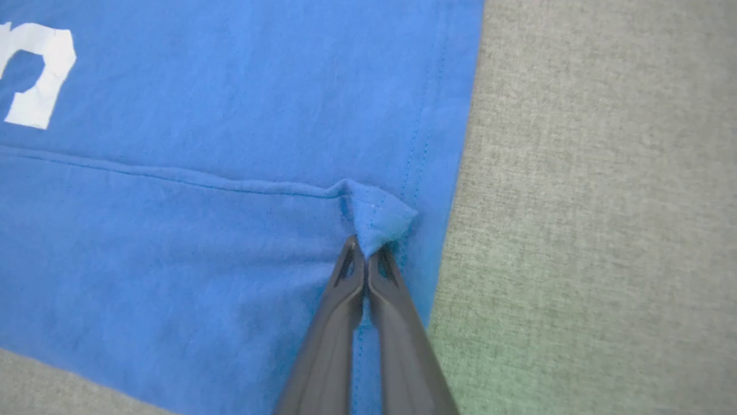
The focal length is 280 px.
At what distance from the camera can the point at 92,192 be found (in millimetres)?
109

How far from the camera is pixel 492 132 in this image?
0.356ft

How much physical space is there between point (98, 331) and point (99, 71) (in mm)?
110

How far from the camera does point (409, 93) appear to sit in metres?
0.109

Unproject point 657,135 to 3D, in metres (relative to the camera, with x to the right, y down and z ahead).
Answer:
(0.111, -0.027, 0.103)

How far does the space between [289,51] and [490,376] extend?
0.468ft

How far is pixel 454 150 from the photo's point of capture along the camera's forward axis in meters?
0.104

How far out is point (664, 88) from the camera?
107 mm

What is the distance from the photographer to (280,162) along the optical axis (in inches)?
4.20

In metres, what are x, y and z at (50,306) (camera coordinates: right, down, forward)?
(-0.122, 0.039, 0.103)

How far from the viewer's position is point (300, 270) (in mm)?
99

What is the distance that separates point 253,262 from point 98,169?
0.249 ft

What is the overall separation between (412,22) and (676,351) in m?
0.154

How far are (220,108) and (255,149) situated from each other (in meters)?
0.024

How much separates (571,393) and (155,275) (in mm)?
151

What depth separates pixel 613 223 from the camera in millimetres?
99

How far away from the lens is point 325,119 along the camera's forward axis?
109 millimetres

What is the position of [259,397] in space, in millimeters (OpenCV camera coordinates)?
(-35, 63, 92)
